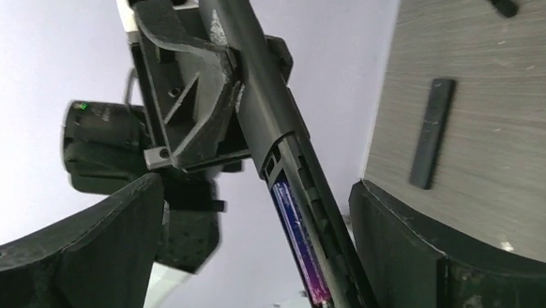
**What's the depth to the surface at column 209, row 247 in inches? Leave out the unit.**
13.8

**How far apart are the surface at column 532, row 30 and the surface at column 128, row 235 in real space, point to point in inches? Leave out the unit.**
18.5

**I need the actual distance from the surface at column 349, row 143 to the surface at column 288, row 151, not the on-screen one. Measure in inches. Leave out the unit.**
27.1

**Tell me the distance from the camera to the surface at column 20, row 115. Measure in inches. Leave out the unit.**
25.8

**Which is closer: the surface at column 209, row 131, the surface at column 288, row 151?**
surface at column 288, row 151

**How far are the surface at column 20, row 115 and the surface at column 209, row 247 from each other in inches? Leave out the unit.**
19.5

